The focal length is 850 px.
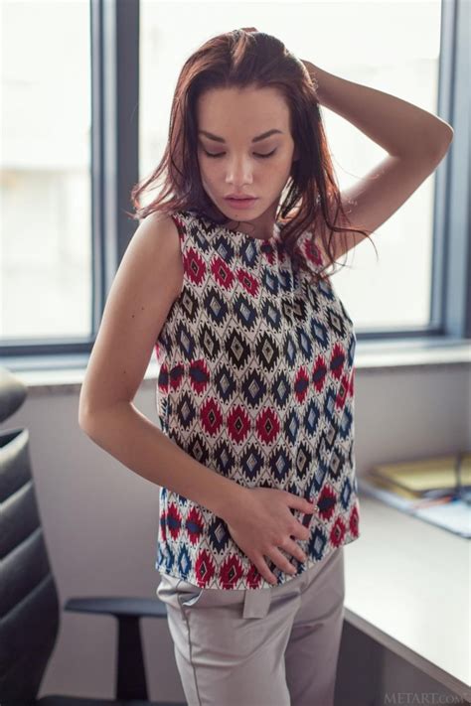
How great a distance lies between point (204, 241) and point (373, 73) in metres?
1.34

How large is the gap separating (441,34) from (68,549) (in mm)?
1580

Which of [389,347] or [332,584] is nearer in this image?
[332,584]

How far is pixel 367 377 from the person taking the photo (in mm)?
1947

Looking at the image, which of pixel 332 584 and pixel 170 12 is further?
pixel 170 12

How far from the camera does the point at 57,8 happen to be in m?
1.82

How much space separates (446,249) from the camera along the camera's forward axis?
2.28m

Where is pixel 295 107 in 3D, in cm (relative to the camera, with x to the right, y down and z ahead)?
(8, -31, 106)

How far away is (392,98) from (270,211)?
30 centimetres

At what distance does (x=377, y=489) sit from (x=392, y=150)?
842 millimetres

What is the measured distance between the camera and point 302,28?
204 cm

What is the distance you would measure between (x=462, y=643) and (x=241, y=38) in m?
0.89

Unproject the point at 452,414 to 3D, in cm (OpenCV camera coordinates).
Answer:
(53, 15, 209)

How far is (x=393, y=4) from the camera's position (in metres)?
2.16

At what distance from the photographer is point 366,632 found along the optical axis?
1.32m

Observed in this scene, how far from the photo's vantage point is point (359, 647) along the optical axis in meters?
1.68

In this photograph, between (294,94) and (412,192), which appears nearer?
(294,94)

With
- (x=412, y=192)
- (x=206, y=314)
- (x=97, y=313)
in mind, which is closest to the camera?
(x=206, y=314)

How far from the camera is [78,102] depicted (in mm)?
1859

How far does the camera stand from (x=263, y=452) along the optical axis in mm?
1060

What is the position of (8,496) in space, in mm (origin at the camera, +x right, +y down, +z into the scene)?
(-344, 218, 1287)

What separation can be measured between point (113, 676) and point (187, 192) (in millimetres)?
1119

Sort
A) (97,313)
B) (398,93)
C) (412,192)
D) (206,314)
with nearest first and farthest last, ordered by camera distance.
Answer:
(206,314), (412,192), (97,313), (398,93)
